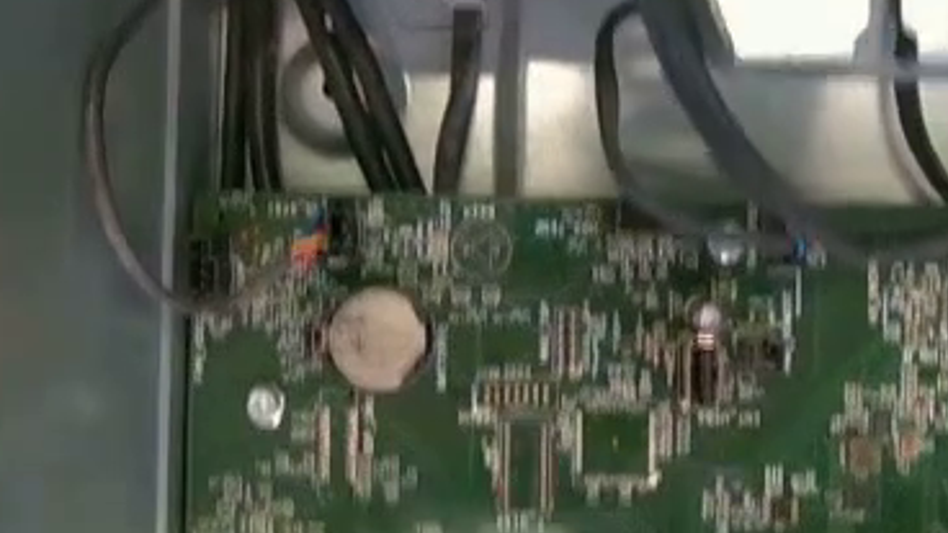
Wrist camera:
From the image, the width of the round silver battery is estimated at 2.1 centimeters.
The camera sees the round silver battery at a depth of 20.5 centimeters.
